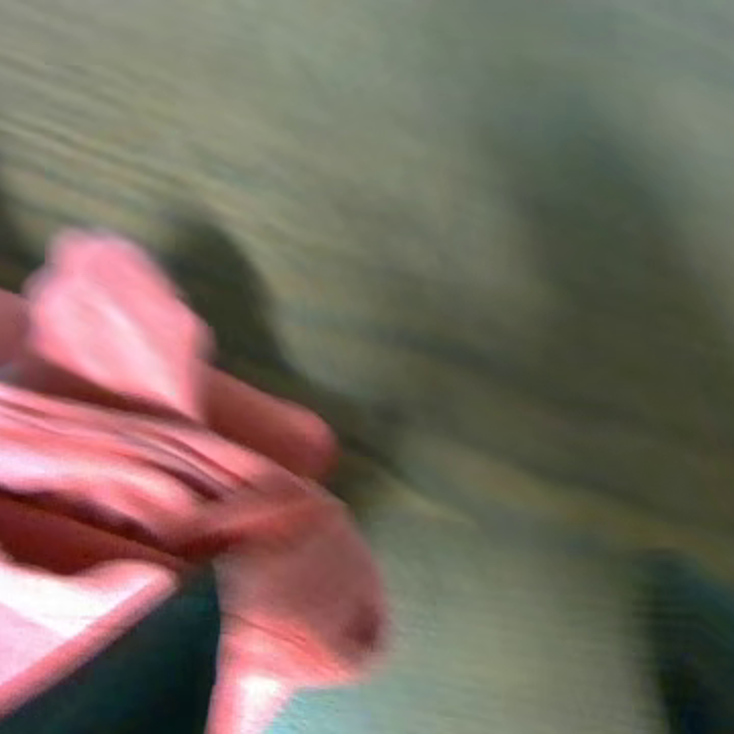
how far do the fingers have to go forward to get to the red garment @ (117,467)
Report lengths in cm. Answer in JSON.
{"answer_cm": 6.6}
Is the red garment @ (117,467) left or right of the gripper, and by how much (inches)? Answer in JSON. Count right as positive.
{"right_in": -3.1}
